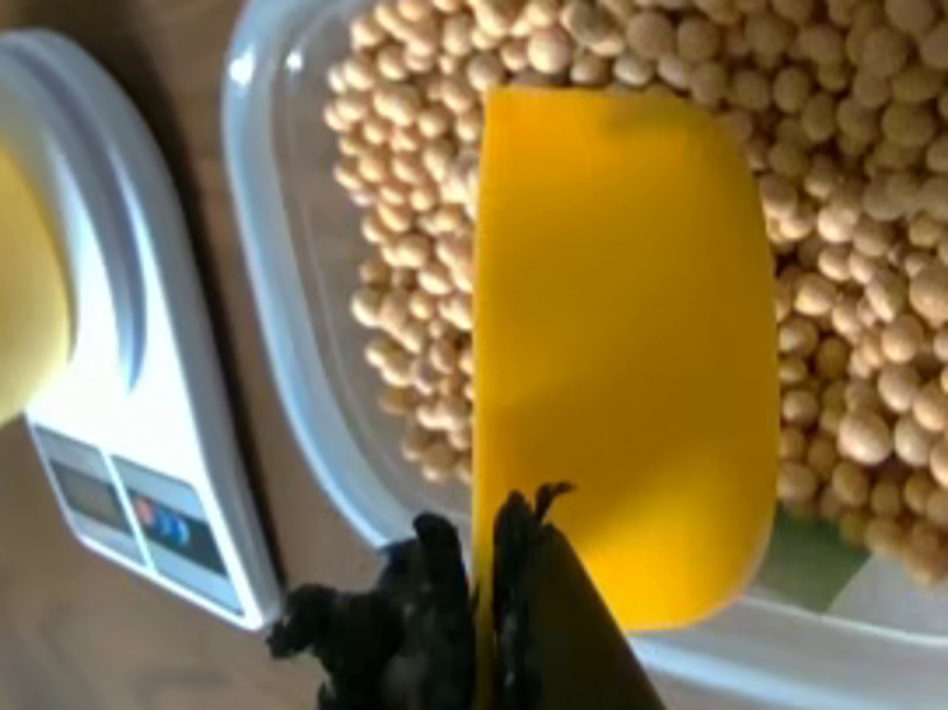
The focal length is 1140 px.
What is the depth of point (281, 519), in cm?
39.7
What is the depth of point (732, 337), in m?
0.121
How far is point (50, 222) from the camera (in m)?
0.379
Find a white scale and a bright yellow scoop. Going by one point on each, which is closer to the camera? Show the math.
White scale: pixel (127, 417), depth ≈ 41.2 cm
Bright yellow scoop: pixel (624, 295), depth ≈ 11.9 cm
Depths: 11.9 < 41.2
Answer: bright yellow scoop
